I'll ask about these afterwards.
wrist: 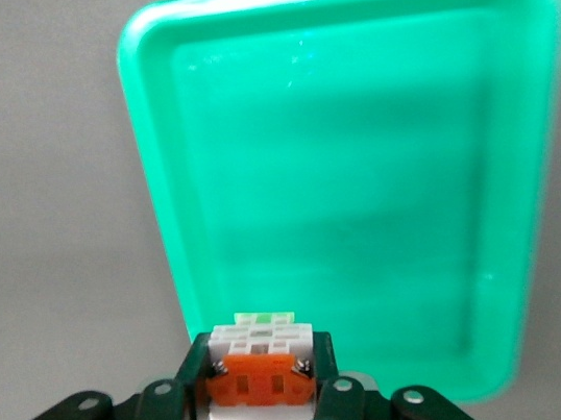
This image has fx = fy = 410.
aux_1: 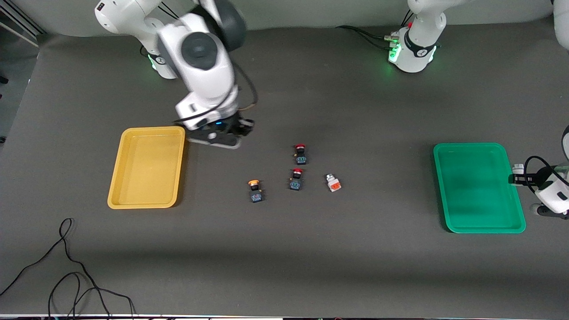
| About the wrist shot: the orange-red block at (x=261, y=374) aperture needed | 1.7 cm |
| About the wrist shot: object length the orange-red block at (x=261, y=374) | 3.5 cm |
